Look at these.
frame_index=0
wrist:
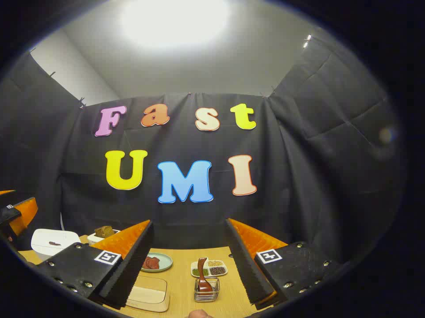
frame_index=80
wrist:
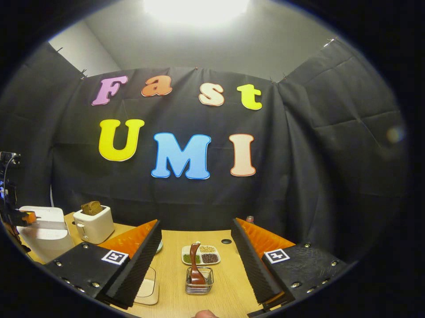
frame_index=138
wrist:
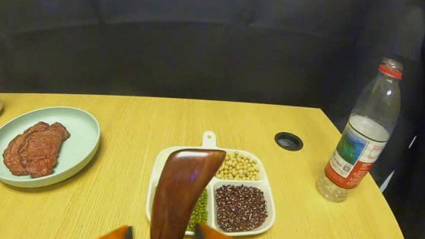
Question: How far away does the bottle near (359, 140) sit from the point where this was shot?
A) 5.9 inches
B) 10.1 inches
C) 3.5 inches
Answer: B)

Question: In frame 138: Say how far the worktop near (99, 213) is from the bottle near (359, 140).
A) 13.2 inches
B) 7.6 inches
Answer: A)

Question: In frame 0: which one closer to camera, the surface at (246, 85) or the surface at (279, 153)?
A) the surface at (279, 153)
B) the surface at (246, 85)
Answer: A)

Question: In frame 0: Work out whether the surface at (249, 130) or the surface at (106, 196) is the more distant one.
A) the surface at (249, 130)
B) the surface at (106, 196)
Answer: A)

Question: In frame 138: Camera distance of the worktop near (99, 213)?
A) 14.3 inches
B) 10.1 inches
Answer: B)

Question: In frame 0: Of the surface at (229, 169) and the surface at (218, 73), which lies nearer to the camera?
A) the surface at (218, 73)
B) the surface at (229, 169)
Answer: B)

